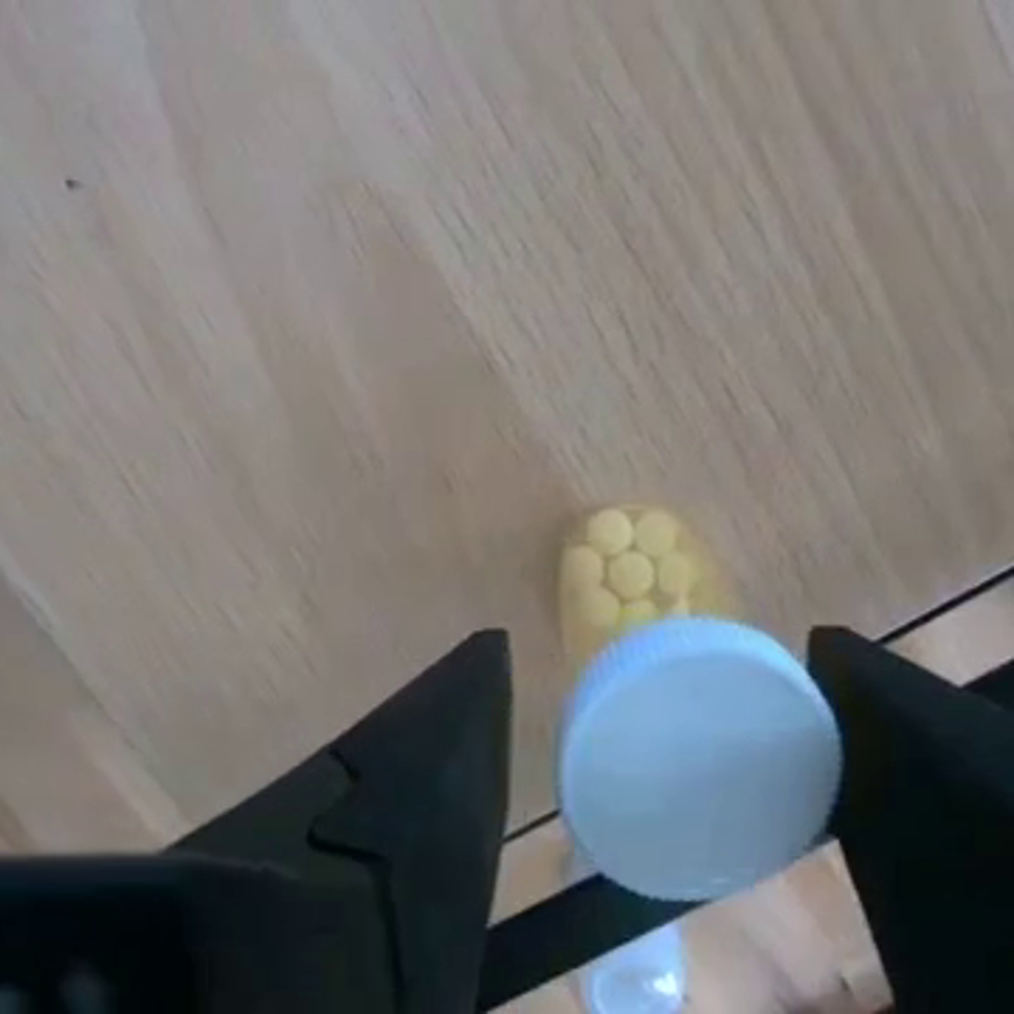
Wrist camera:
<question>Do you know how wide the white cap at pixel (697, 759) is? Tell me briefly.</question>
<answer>Just about 26 millimetres.</answer>
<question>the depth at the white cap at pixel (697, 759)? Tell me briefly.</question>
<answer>Roughly 83 millimetres.</answer>
